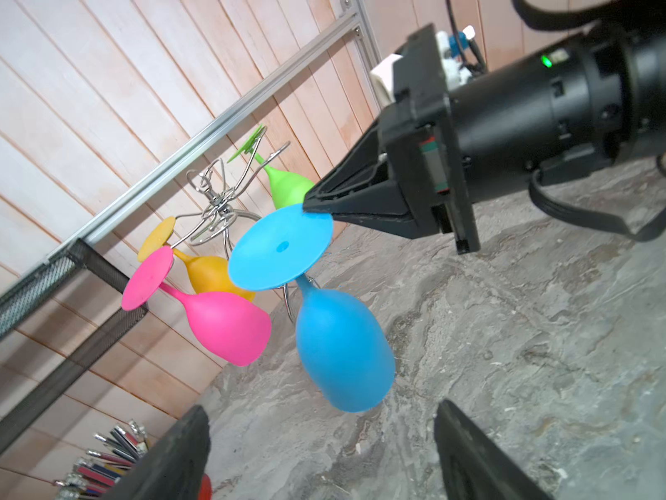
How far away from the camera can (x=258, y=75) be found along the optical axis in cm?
61.3

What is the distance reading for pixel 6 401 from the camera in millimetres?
441

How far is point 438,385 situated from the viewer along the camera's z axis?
0.40m

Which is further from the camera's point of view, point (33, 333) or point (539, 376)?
point (33, 333)

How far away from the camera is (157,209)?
540 mm

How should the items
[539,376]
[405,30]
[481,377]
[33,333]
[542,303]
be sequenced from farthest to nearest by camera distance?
[405,30], [33,333], [542,303], [481,377], [539,376]

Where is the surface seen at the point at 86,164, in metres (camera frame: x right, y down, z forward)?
(-0.426, -0.137, 0.467)

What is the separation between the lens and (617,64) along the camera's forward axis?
110mm

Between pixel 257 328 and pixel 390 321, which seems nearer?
pixel 257 328

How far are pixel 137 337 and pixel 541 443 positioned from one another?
0.67 m

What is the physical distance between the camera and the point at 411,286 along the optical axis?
53.8 centimetres

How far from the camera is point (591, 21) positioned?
0.12 metres

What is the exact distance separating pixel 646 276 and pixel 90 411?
92.3 cm

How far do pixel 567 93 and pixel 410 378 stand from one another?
15.32 inches

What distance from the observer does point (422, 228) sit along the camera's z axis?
0.16 m

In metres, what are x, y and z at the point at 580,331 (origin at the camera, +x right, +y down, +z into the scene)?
(0.311, 0.095, 0.364)

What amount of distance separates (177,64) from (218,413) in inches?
25.24

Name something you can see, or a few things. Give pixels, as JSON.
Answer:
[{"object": "wine glass rack", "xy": [217, 207]}]
